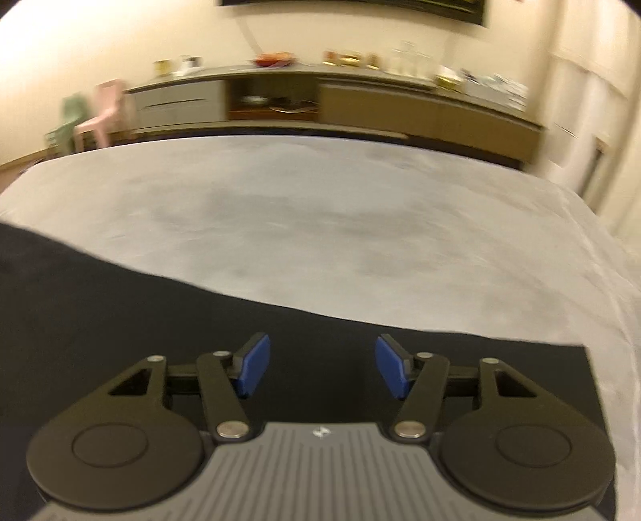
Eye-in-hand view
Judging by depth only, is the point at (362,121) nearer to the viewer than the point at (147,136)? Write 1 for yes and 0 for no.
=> 1
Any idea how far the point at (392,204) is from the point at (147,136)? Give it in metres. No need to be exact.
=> 1.9
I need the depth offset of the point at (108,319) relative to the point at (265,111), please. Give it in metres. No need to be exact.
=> -1.2
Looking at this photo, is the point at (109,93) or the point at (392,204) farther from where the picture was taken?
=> point at (109,93)
